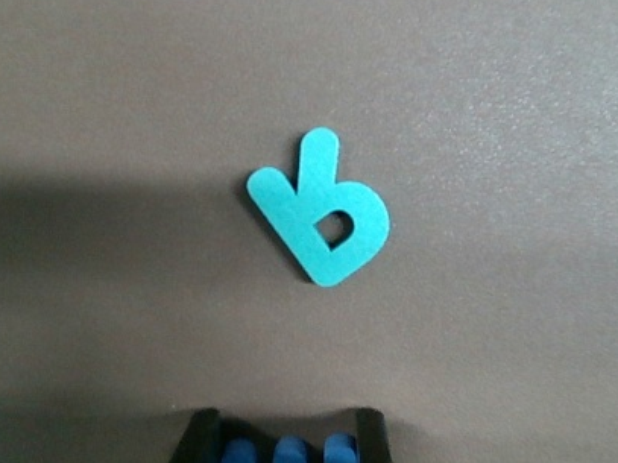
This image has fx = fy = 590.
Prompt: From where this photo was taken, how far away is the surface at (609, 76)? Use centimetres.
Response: Approximately 14.7 centimetres.

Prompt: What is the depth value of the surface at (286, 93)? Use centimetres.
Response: Roughly 14.9 centimetres from the viewpoint.

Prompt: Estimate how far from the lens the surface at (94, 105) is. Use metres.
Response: Approximately 0.150 metres.

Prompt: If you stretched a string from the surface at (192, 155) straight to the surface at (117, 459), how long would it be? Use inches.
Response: ~3.3 inches

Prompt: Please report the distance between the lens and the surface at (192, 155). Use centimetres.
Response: It's about 15.1 centimetres away.

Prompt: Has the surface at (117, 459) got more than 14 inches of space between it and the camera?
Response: No

